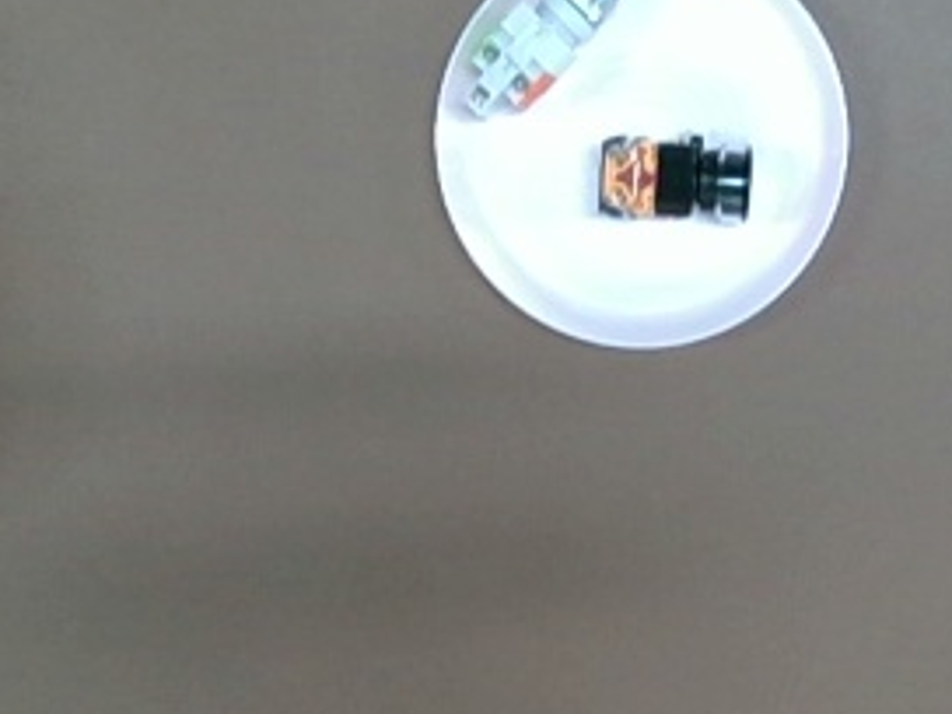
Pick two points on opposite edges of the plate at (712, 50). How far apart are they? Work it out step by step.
Real size: about 18.4 cm
Opposite edges: (435, 138), (845, 138)
Apparent size = 845 - 435 = 410 px
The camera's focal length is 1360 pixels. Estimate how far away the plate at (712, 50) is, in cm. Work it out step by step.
Distance from the camera = focal length * real size / apparent size = 1360 * 18.4 / 410 = 61.0 cm
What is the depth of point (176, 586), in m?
0.672
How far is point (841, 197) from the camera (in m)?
0.624
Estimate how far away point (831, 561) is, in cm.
65.7
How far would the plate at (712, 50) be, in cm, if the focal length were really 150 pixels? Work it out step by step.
Distance from the camera = focal length * real size / apparent size = 150 * 18.4 / 410 = 6.7 cm
